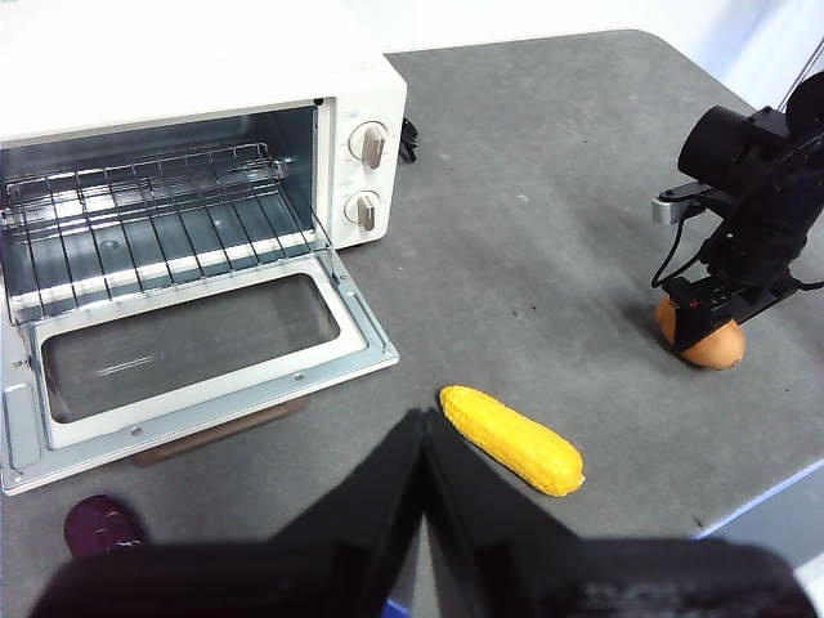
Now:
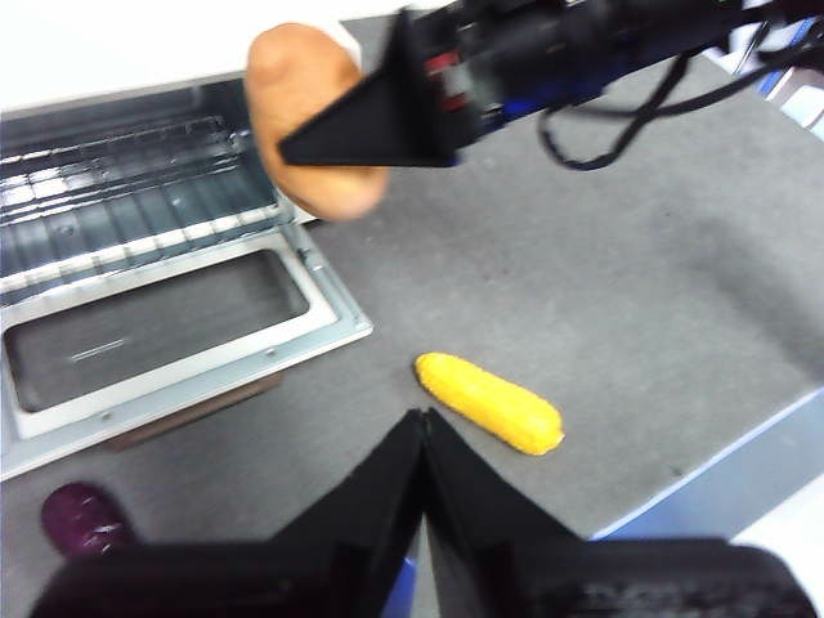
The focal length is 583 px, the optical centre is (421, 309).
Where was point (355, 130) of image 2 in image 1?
moved
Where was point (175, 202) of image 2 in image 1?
[218, 223]
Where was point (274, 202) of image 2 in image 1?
[312, 228]
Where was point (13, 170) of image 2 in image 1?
[66, 185]
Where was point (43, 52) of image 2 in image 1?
[104, 78]
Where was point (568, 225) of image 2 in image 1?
[598, 265]
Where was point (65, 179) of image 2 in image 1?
[114, 195]
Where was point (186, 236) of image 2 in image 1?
[226, 256]
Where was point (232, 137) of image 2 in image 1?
[275, 163]
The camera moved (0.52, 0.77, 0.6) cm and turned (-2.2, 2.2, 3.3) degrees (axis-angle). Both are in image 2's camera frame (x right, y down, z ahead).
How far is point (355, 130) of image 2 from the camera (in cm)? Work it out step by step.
Same point in image 1: it moved, so can't triangulate
Depth ≈ 28.3 cm
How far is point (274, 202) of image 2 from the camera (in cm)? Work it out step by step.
Same point in image 1: (312, 228)
Lens distortion: small
With the camera's turn undone = (312, 228) rotated by (2.2, -2.2, -3.3) degrees = (283, 211)
Parallax in x = 283 - 274 = 9 px, too small to triangulate
Depth ≈ 56.0 cm
